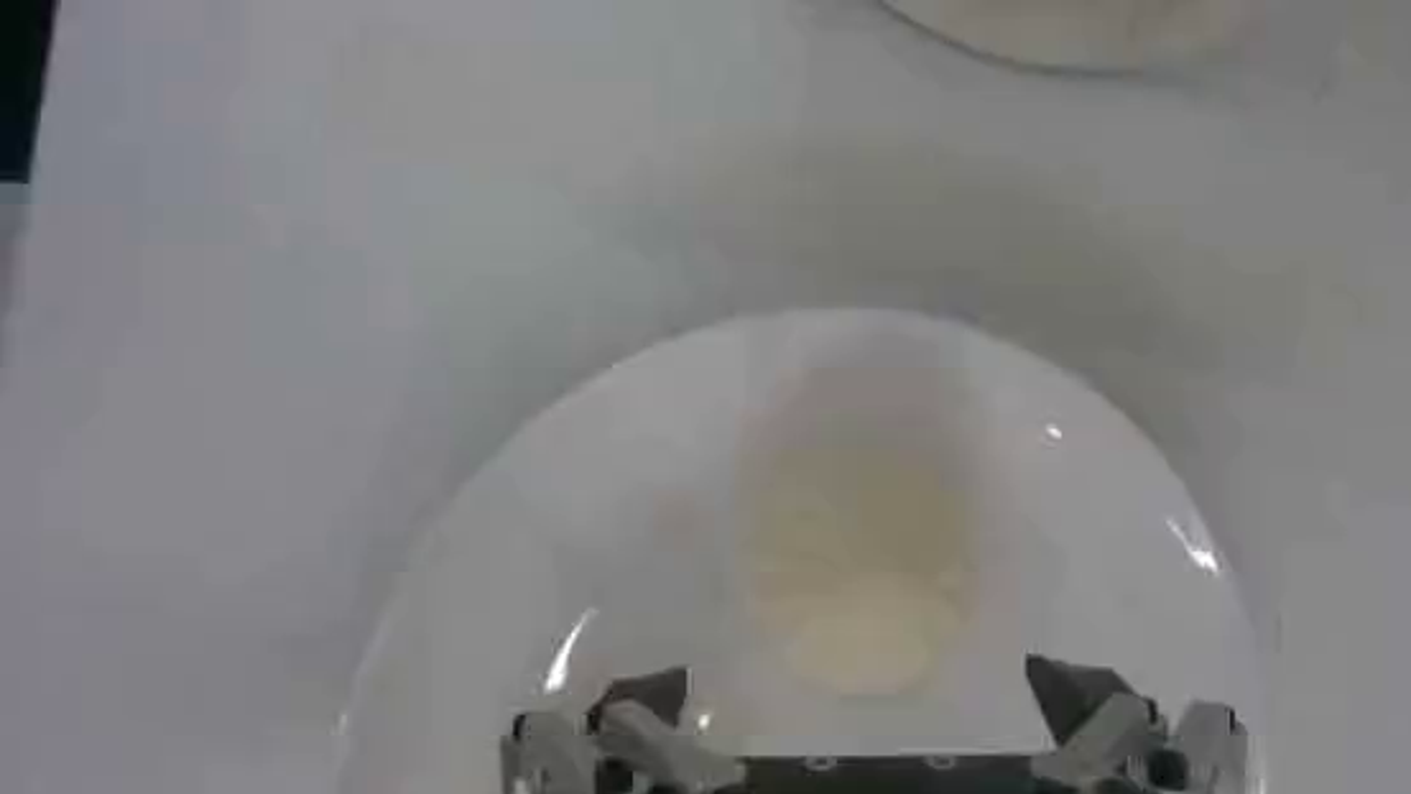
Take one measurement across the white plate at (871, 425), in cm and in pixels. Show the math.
Real span ≈ 27.6 cm
Edges: (349, 708), (1172, 474)
Apparent span = sqrt((1172 - 349)^2 + (708 - 474)^2) = 856 px
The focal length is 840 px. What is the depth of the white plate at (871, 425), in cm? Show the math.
Depth = focal length * real span / apparent span = 840 * 27.6 / 856 = 27.1 cm
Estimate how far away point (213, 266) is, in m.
0.245
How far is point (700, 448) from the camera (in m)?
0.268
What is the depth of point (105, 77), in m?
0.239
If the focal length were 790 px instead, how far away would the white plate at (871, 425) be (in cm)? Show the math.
Depth = focal length * real span / apparent span = 790 * 27.6 / 856 = 25.5 cm
